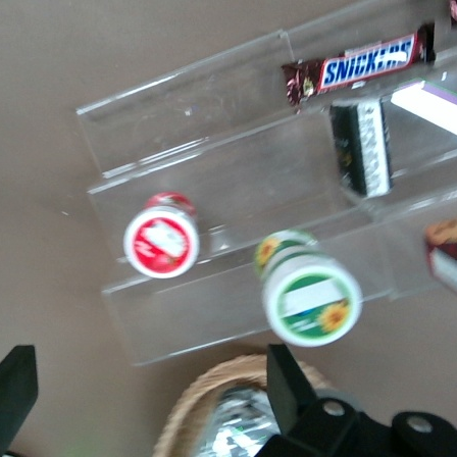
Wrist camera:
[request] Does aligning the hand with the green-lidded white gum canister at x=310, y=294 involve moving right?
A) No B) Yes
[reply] B
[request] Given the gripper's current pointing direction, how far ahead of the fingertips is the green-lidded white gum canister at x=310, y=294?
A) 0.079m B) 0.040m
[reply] A
